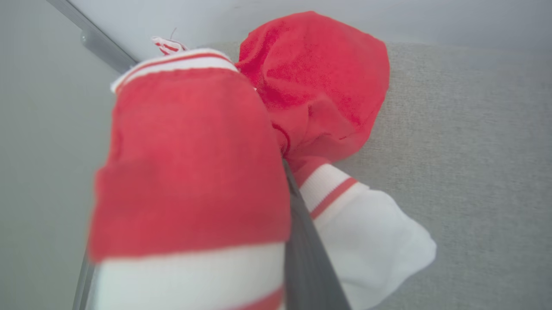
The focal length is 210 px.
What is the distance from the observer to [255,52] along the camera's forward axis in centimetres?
18.9

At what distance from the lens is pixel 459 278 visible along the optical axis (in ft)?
0.470

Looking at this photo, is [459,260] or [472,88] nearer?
[459,260]

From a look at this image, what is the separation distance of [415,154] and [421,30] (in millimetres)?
299

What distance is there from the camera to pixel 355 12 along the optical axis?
13.62 inches

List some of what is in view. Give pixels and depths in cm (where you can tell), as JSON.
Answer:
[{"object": "wall", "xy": [431, 19], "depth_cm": 32.4}, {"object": "grey worktop", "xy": [474, 151], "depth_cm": 17.1}, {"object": "garment", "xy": [194, 151]}, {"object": "strip", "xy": [95, 41]}]

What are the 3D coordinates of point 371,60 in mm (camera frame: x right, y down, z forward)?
(84, -78, 183)

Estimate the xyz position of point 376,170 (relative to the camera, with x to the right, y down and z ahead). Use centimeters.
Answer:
(8.5, 1.8, 17.6)

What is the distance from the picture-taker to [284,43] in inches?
7.03

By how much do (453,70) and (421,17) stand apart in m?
0.191

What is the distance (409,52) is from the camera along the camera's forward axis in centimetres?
21.7

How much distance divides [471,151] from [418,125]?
0.047 metres

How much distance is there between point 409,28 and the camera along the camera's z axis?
1.146 feet

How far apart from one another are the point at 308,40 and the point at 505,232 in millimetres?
217

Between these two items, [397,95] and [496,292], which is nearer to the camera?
[496,292]

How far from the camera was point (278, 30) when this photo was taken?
0.188 metres

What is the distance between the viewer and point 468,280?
0.142 m

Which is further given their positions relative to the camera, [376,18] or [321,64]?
[376,18]
